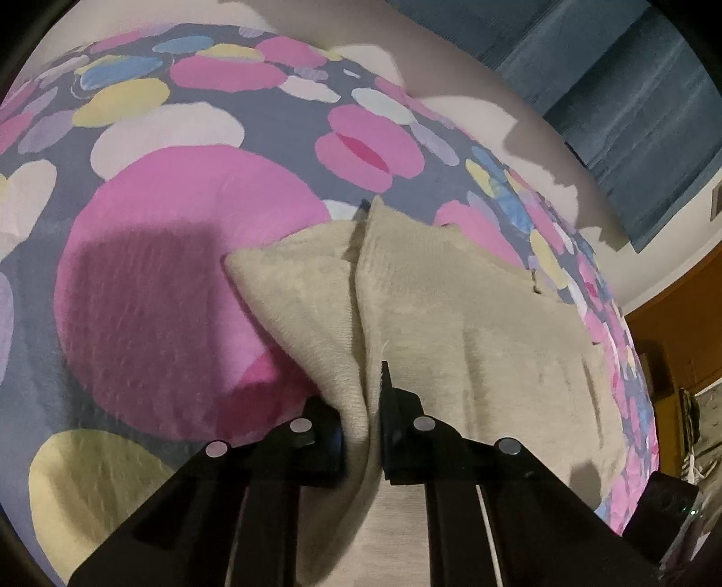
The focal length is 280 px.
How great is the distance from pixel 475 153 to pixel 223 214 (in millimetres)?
483

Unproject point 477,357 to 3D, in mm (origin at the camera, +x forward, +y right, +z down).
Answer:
(156, 70, 35)

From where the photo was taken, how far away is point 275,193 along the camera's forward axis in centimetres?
15.5

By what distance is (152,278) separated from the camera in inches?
3.81

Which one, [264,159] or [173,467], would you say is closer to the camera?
[173,467]

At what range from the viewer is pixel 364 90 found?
1.071ft

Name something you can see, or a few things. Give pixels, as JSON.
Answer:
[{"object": "curtain", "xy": [631, 99]}]

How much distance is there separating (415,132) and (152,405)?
1.288 feet

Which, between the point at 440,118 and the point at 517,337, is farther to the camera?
the point at 440,118

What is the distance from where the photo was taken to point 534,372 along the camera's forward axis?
0.18 m

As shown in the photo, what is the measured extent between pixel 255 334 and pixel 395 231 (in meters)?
0.11

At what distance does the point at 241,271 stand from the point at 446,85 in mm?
585

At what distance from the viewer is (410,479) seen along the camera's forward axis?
0.06m

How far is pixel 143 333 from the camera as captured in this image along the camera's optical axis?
8.5 centimetres

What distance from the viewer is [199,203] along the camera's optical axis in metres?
0.12

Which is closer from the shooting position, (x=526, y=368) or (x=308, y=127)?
(x=526, y=368)

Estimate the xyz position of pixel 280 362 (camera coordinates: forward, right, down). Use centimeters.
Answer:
(11.2, -3.5, 2.6)

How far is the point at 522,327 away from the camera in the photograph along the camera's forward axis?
0.21m
